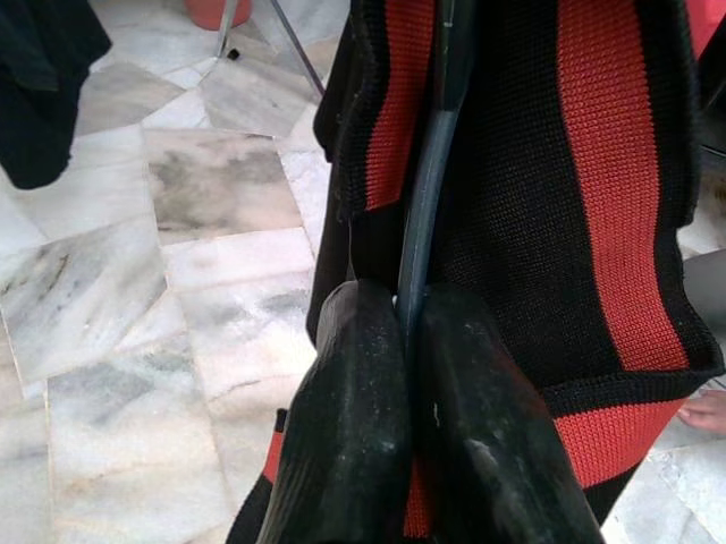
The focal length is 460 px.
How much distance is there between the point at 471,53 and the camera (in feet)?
0.259

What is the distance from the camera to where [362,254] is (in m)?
0.100

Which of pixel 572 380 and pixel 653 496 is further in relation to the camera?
pixel 653 496

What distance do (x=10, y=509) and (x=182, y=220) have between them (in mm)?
612

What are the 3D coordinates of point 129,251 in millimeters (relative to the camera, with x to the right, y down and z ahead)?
(-522, -43, 1003)

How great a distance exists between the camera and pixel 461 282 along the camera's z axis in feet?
0.326

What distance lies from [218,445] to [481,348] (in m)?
0.850

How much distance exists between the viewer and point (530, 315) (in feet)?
0.316

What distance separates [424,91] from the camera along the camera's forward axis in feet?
0.282

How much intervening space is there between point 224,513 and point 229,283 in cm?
43.9

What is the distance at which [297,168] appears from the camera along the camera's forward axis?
113.9 cm

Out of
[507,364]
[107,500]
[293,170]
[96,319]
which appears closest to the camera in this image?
[507,364]

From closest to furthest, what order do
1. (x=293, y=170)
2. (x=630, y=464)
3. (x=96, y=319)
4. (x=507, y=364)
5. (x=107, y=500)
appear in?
(x=507, y=364) < (x=630, y=464) < (x=107, y=500) < (x=96, y=319) < (x=293, y=170)

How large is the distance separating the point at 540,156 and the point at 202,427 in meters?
0.866

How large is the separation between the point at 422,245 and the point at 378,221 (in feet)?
0.048

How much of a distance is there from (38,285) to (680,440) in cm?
130.1

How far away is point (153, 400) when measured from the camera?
847 mm

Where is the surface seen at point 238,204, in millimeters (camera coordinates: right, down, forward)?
(-300, -156, 1075)

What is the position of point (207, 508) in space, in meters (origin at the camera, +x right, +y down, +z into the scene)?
(-0.267, 0.399, 0.760)

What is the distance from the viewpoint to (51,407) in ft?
2.742

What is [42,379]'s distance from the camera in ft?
2.825

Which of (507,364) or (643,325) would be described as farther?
(643,325)

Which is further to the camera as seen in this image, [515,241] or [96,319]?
[96,319]
